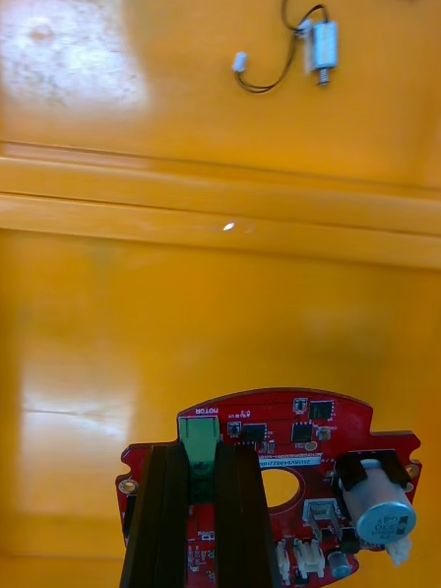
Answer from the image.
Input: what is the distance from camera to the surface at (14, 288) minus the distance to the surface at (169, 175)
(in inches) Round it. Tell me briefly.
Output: Close to 3 in.
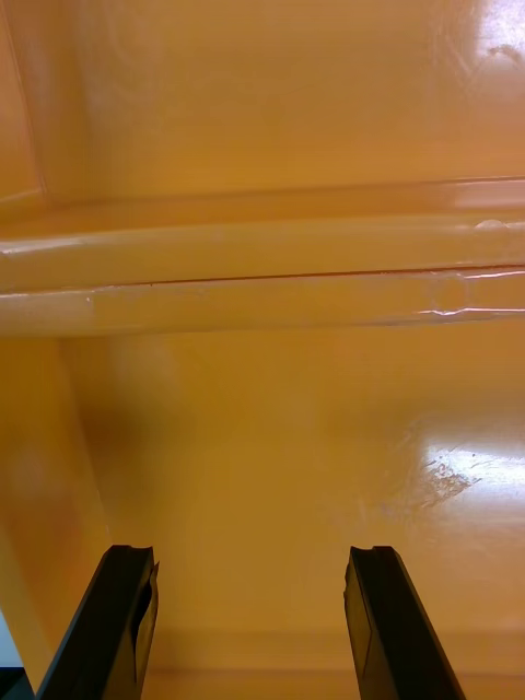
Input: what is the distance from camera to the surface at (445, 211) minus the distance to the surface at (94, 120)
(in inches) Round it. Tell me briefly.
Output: Close to -2 in.
